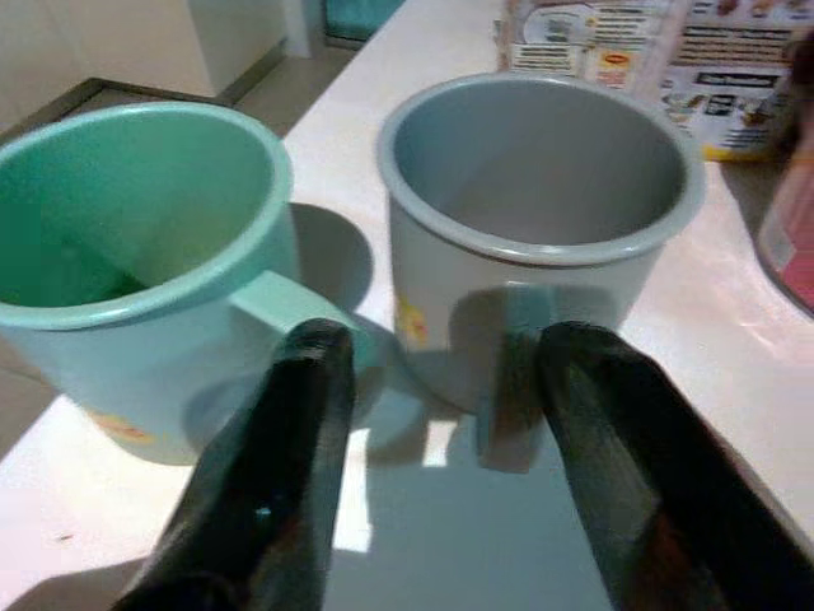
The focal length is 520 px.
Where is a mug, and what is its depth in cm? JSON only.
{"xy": [541, 190], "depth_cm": 17.7}
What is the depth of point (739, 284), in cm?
20.3
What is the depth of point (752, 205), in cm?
23.0
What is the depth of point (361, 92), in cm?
30.6
